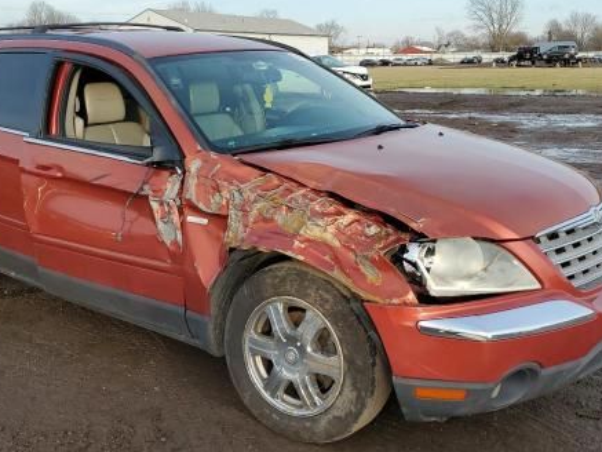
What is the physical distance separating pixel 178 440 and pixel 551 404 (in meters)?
1.83

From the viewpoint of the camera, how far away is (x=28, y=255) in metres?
4.55

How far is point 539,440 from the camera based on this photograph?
3.50m

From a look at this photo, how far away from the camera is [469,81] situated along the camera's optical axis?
4105 cm

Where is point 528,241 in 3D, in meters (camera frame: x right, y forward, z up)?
(0.90, 3.13, -0.06)

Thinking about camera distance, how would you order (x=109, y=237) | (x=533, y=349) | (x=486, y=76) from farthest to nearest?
1. (x=486, y=76)
2. (x=109, y=237)
3. (x=533, y=349)

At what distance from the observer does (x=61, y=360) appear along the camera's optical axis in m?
4.41

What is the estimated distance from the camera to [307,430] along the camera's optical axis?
3.37m

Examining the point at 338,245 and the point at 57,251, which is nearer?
the point at 338,245

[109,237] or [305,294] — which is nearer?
[305,294]

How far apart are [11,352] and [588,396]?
321 cm

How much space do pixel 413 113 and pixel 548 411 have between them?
1790 centimetres

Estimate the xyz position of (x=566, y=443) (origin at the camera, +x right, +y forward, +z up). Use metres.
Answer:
(1.18, 3.48, -0.96)

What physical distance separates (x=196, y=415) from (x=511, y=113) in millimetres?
18600

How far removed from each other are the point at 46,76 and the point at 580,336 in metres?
3.20

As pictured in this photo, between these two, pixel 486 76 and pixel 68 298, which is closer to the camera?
pixel 68 298

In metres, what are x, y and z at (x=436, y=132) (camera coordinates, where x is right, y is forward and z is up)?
(0.75, 4.42, 0.52)

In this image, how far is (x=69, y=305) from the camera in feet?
17.6

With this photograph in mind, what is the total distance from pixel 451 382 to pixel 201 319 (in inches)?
49.8

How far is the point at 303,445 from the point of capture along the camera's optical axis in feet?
11.2

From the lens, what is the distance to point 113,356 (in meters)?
4.45

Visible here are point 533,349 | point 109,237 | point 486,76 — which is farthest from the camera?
point 486,76

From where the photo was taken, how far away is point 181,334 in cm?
384
